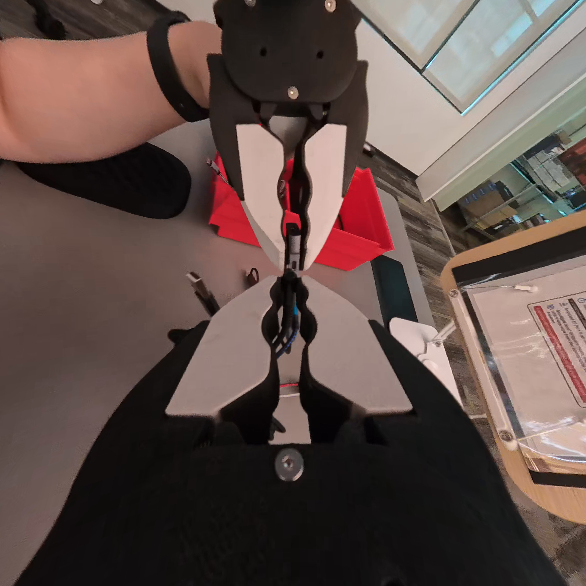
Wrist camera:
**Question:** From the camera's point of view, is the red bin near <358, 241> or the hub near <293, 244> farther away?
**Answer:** The red bin.

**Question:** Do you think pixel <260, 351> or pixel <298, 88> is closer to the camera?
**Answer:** Pixel <260, 351>.

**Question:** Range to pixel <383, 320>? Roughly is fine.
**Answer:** Roughly 19 inches.

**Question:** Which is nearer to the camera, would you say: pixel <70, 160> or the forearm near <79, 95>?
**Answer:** The forearm near <79, 95>.

